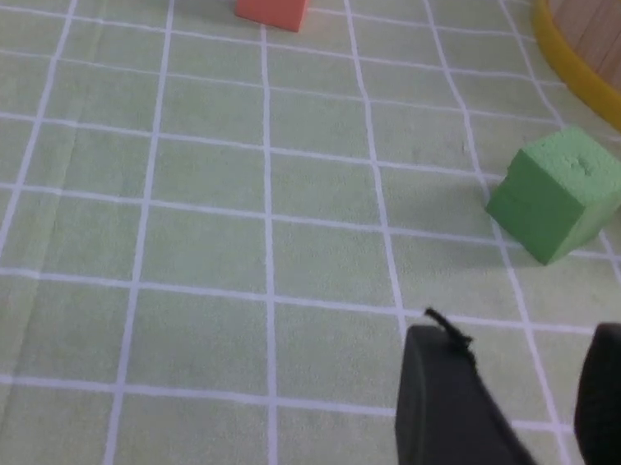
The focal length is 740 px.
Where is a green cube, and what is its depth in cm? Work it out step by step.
Position in the image: (563, 191)
Edges: (518, 241), (598, 144)
Size in pixels = sqrt((598 - 518)^2 + (241 - 144)^2) = 126 px
Real size: about 5.0 cm
Depth = focal length * real size / size in pixels = 740 * 5.0 / 126 = 29.4 cm
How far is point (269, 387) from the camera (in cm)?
24.0
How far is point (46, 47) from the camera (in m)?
0.34
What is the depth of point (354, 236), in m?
0.29
